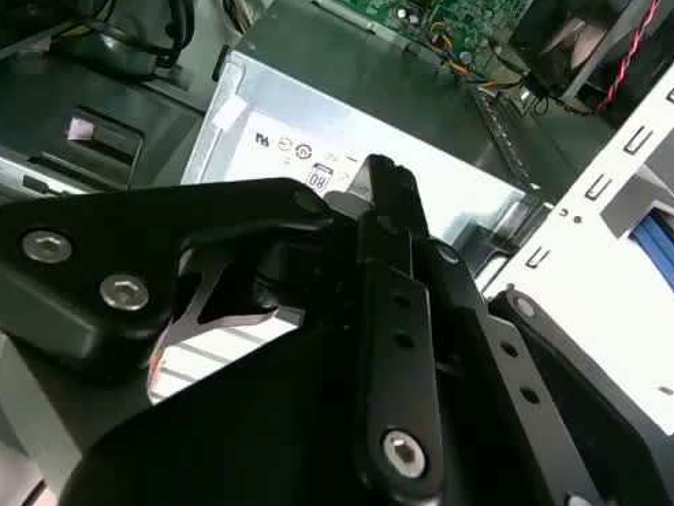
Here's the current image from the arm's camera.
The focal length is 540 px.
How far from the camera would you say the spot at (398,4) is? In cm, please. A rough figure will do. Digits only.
31
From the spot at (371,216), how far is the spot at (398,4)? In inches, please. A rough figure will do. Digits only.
9
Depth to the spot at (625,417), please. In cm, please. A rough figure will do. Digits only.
9
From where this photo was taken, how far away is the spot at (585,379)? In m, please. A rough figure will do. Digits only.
0.10
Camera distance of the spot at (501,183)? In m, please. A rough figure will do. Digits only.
0.22
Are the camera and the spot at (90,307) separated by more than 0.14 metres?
No.
